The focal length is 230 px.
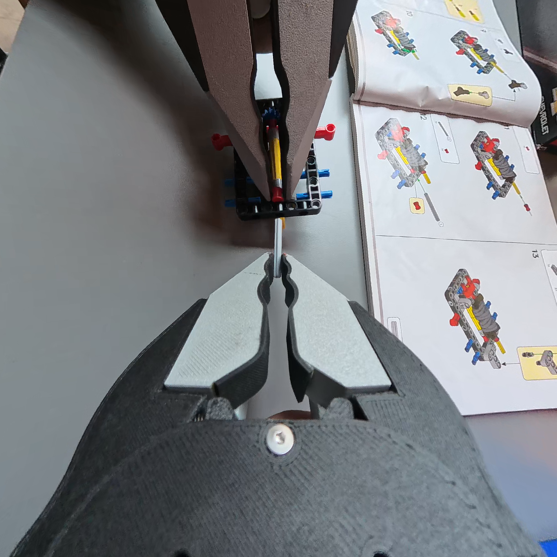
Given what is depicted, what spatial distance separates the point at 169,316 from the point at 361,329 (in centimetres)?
12.4

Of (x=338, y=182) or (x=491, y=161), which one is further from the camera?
(x=491, y=161)

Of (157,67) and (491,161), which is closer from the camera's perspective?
(157,67)

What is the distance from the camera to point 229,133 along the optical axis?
128 mm

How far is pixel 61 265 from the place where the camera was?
15.1 cm

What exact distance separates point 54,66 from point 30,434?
25.6cm

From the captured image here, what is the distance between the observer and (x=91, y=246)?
156mm

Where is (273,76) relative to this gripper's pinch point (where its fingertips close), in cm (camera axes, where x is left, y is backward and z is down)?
(0.4, -5.7, -16.7)

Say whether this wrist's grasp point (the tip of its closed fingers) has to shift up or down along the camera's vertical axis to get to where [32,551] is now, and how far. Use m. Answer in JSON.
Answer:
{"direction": "down", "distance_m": 0.059}

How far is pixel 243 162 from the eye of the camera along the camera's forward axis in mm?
139

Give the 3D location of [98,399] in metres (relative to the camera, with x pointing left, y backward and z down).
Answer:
(0.106, -0.138, 0.072)

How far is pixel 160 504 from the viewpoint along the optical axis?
0.041 metres

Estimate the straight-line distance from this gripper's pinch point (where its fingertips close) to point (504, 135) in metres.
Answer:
0.269

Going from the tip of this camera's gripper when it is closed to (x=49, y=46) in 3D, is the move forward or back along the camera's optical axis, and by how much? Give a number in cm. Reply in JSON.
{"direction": "forward", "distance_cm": 2.9}

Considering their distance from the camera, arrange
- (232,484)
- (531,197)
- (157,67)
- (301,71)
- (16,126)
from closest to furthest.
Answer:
(232,484), (301,71), (16,126), (157,67), (531,197)

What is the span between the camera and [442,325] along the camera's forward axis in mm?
179

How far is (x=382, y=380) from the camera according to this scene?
0.217 feet

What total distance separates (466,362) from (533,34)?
0.377 metres

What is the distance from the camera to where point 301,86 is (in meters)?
0.116

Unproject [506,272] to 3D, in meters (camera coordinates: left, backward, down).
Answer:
(-0.193, -0.198, -0.005)

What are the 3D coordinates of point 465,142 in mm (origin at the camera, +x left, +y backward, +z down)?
(-176, -221, -129)

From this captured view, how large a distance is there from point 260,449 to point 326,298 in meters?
0.061

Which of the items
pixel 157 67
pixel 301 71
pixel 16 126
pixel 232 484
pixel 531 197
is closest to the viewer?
pixel 232 484

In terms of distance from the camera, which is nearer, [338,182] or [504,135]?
[338,182]

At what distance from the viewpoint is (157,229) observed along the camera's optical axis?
0.165 metres

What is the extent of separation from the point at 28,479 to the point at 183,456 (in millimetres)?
157

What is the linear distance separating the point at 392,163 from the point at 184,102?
0.598 ft
